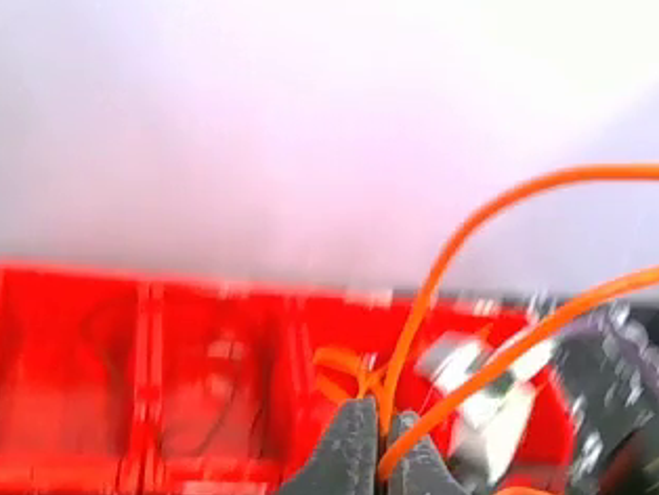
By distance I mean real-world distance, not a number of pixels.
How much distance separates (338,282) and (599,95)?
313mm

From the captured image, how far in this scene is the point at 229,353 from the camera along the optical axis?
749 millimetres

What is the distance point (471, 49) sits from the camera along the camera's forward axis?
678 mm

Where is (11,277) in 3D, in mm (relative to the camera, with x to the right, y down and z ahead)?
(-249, 25, 666)

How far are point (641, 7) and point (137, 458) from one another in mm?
541

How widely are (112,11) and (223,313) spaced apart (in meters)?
0.260

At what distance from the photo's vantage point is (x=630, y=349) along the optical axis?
91.4cm

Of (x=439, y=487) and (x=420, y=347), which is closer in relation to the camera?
(x=439, y=487)

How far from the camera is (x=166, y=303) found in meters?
0.706

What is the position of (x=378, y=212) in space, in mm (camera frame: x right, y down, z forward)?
(49, -32, 791)

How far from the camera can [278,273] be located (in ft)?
2.706

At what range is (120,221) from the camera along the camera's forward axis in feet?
2.416

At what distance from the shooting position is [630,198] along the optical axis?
845mm

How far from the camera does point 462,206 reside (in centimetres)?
80.6

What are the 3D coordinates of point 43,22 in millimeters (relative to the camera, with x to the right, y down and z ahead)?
(-196, -154, 596)

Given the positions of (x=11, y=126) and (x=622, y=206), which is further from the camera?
(x=622, y=206)

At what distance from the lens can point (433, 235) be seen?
2.717 feet

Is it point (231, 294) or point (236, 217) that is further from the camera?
point (236, 217)

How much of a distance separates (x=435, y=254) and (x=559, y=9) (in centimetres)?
28.2

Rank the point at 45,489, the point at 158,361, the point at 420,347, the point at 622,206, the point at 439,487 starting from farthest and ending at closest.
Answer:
the point at 622,206, the point at 420,347, the point at 158,361, the point at 45,489, the point at 439,487

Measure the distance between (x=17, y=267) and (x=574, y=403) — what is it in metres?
0.545

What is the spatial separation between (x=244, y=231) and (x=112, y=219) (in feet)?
0.385

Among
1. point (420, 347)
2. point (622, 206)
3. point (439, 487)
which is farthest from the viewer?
point (622, 206)
